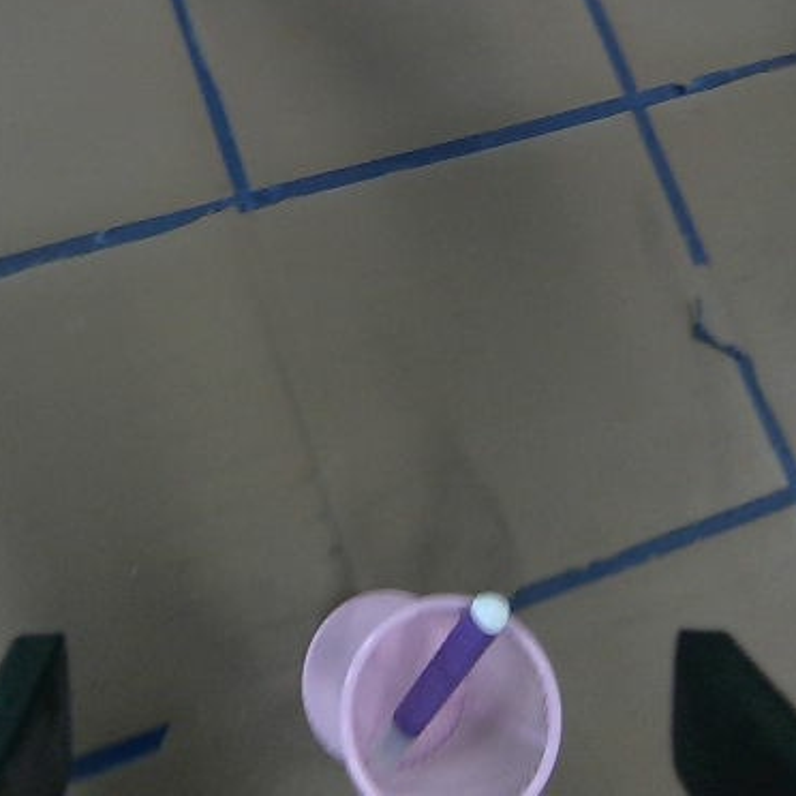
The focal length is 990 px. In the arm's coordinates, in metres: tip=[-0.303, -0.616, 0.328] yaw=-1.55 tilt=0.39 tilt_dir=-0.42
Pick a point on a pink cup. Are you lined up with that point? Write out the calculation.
Pink cup: at (491, 743)
Spot straight below the gripper: (207, 572)
Offset right in the image: about 0.122 m
Offset up in the image: about -0.073 m
Image right, in the arm's axes = (cos(yaw), sin(yaw)) = (cos(-1.55), sin(-1.55)) = (0.021, -1.000)
Image up, in the arm's axes = (-sin(yaw), cos(yaw)) = (1.000, 0.021)
Move = offset right * image right + offset up * image up = 0.122 * (0.021, -1.000) + (-0.073) * (1.000, 0.021) = (-0.070, -0.124) m
Goal = tip + move = (-0.303, -0.616) + (-0.070, -0.124) = (-0.373, -0.740) m
Length of the move = sqrt((-0.070)^2 + (-0.124)^2) = 0.142 m
Lined up (within 0.02 m)? 0.142 >= 0.02, so no
